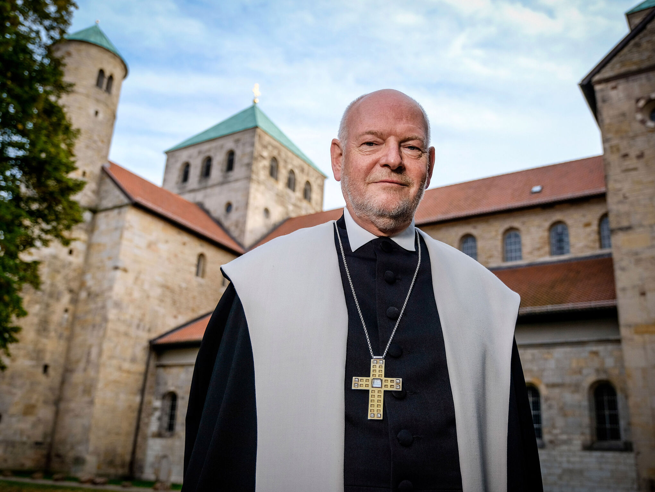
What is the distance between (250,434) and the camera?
1.79 meters

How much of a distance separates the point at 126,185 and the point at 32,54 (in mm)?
9204

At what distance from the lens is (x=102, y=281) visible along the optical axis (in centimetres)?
1932

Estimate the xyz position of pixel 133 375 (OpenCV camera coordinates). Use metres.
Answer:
(-6.89, 4.61, 18.95)

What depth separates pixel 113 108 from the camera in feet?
75.8

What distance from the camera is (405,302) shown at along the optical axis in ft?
6.53

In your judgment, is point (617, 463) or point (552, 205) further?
point (552, 205)

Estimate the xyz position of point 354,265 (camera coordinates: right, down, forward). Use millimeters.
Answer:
(109, 80, 2134)

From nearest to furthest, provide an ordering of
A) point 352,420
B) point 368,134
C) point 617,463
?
point 352,420 → point 368,134 → point 617,463

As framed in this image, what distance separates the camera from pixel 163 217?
21115 mm

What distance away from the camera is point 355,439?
173cm

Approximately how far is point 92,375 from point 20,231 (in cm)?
849

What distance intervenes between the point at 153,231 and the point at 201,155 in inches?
427

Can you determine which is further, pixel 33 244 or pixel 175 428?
pixel 175 428

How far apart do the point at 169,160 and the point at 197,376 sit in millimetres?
31380

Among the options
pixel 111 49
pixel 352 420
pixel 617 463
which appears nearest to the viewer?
pixel 352 420

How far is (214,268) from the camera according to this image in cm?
2319

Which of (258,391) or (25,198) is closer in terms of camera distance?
(258,391)

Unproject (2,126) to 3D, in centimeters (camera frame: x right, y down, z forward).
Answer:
(-706, -259, 1163)

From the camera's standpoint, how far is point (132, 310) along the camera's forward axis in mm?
19340

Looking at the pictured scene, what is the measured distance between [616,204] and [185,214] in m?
17.6

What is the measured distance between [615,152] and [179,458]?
16109mm

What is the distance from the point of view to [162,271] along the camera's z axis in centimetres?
2075
